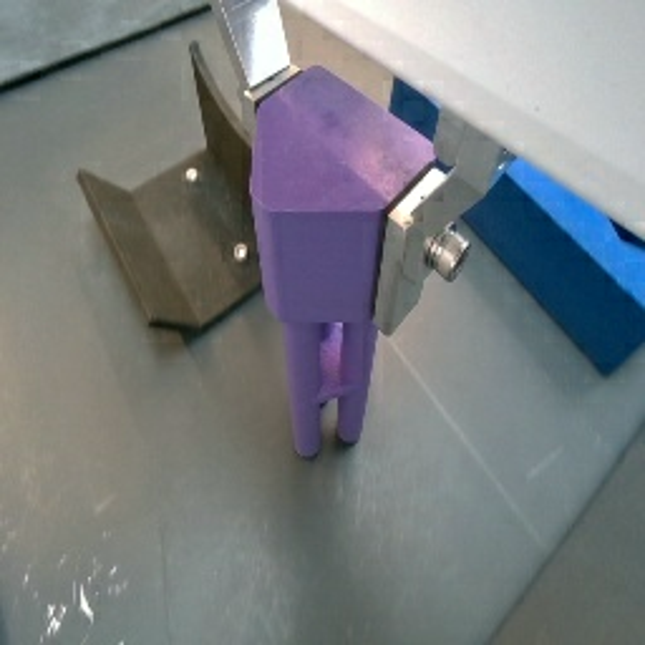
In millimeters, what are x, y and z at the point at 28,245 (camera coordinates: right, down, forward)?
(-217, -44, 295)

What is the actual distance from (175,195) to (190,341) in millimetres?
100

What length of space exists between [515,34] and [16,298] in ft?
1.06

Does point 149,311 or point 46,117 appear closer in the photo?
point 149,311

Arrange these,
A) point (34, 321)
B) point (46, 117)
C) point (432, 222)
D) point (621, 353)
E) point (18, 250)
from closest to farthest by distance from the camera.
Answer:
point (432, 222), point (621, 353), point (34, 321), point (18, 250), point (46, 117)

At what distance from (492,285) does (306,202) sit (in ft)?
0.74

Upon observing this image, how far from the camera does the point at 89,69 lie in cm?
39.0

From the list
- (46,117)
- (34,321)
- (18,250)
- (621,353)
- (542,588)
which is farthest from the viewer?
(46,117)

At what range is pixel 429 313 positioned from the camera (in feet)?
0.92

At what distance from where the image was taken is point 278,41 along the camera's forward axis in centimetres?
13.4

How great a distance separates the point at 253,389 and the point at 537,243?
0.21 metres

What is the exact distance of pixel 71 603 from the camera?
199 mm

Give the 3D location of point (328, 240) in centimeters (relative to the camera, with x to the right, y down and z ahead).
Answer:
(0.4, -1.8, 11.4)

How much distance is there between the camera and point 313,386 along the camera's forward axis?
0.587ft

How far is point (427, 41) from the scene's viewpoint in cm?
7.6

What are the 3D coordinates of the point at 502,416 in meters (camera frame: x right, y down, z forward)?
(0.119, 0.045, 0.248)

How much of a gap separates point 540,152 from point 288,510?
19.2cm

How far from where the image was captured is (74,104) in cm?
36.5

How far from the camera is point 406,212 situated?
105 millimetres

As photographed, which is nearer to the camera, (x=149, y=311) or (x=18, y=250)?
(x=149, y=311)

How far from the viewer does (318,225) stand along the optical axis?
0.362 feet

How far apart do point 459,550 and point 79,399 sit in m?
0.24

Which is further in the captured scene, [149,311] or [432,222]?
[149,311]
